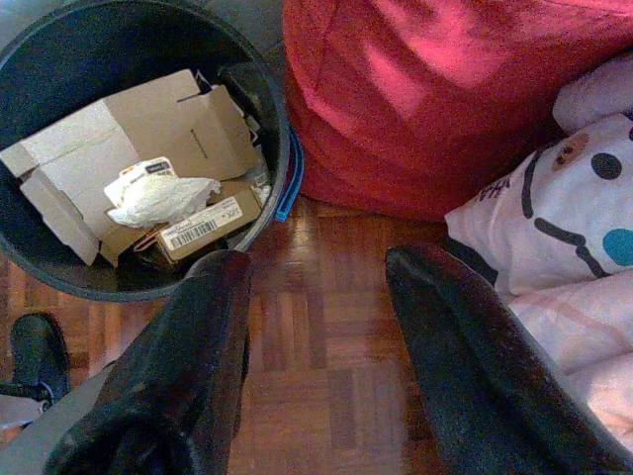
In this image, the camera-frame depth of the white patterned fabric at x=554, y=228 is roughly 33 cm.
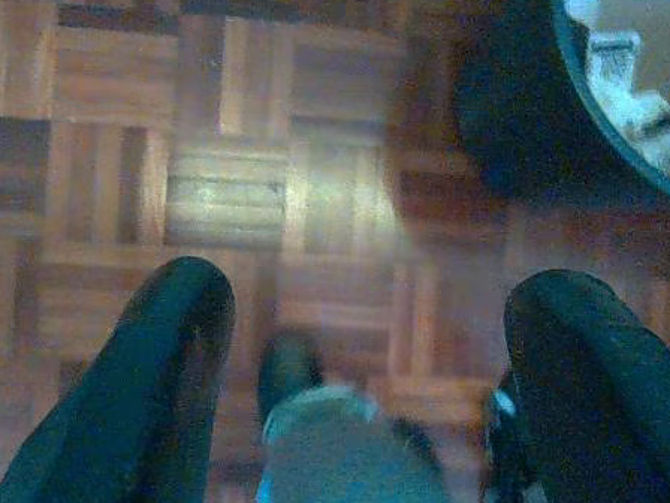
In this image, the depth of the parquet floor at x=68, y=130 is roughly 63 cm.
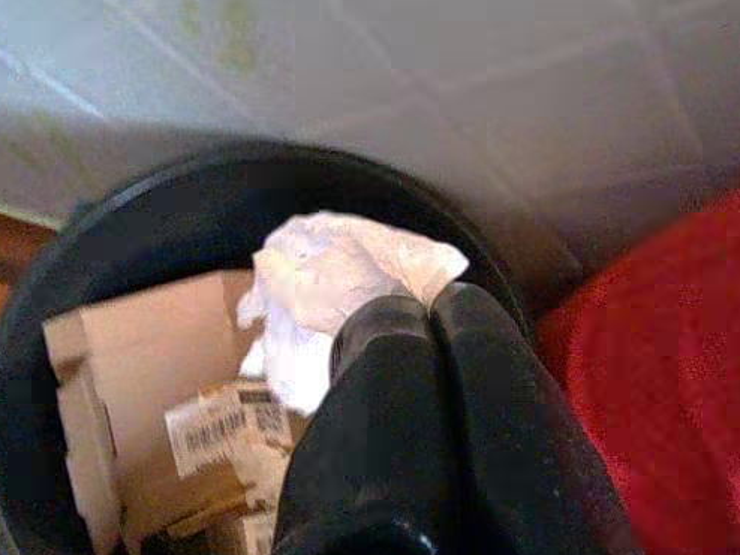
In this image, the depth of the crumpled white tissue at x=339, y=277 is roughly 12 cm.
